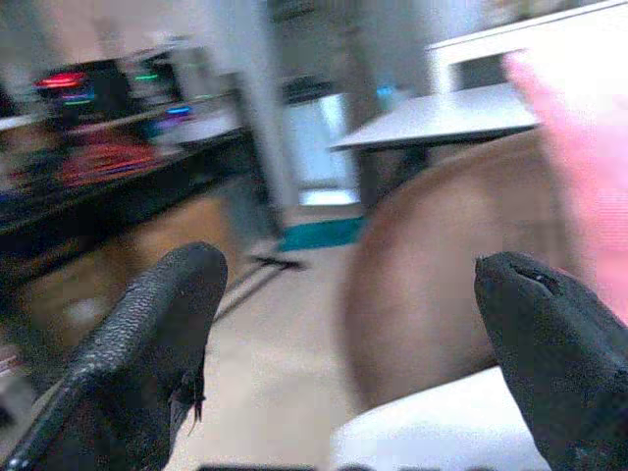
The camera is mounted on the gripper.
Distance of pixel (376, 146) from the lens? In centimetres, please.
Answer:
Its depth is about 93.0 cm.
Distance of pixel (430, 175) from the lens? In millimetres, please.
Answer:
The depth is 687 mm.
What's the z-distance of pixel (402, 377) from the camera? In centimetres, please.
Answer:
It's about 53.2 cm away.
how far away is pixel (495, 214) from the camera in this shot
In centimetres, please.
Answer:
Estimated at 61.9 cm.
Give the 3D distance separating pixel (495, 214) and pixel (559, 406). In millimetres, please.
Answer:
Roughly 596 mm.
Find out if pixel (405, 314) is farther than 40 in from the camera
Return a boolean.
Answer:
False
